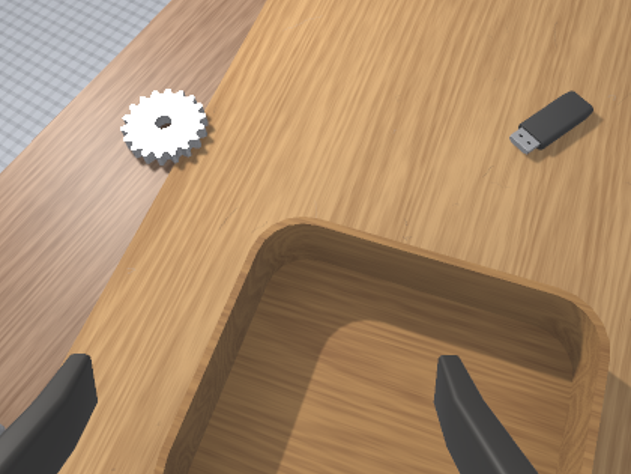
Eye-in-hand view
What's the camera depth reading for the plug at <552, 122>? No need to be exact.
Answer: About 14 inches from the camera.
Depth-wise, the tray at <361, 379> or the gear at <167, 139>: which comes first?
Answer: The tray is in front.
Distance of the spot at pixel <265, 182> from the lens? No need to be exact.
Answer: The camera is 14 inches from the spot at pixel <265, 182>.
